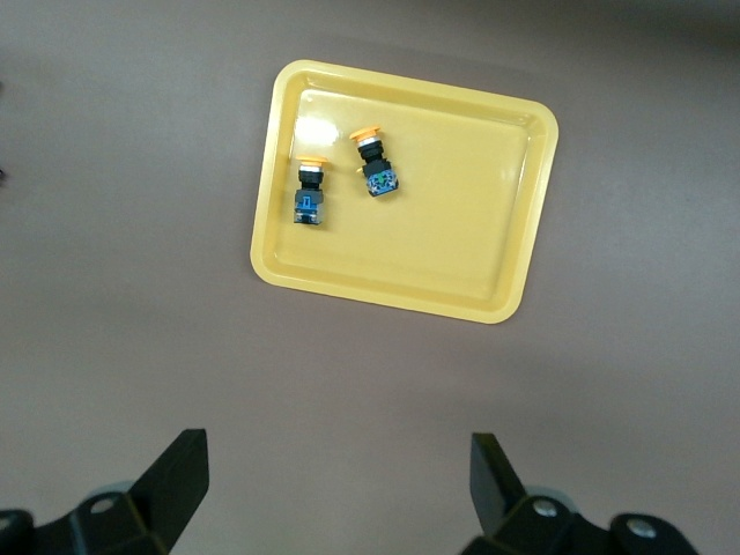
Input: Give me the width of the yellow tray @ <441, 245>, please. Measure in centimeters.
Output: 33.3
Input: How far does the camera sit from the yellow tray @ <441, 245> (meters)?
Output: 0.563
